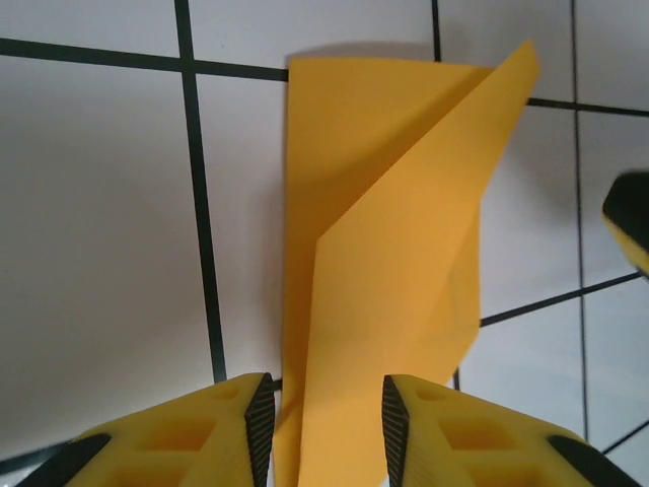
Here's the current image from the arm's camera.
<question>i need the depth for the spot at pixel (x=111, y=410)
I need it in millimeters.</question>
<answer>I'd estimate 108 millimeters.</answer>
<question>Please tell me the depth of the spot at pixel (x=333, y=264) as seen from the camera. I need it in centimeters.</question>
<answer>About 13.3 centimeters from the camera.</answer>
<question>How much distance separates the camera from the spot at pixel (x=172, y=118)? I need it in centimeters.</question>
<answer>Close to 11.3 centimeters.</answer>
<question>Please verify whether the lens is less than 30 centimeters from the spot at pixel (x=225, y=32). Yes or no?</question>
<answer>Yes.</answer>
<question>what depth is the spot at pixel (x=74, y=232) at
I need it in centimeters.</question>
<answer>The depth is 10.2 centimeters.</answer>
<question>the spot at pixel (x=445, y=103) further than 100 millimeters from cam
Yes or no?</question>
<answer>Yes.</answer>
